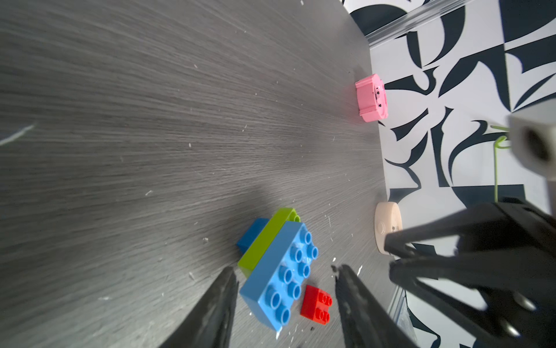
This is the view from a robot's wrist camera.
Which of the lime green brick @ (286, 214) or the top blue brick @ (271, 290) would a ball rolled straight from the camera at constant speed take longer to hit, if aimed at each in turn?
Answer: the lime green brick
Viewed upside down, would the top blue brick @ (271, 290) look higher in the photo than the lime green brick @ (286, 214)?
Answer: yes
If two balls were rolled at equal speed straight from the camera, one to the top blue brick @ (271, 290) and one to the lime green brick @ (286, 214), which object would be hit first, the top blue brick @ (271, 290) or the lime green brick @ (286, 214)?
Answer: the top blue brick
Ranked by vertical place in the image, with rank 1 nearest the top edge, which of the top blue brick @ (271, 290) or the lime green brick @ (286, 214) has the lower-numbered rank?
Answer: the lime green brick
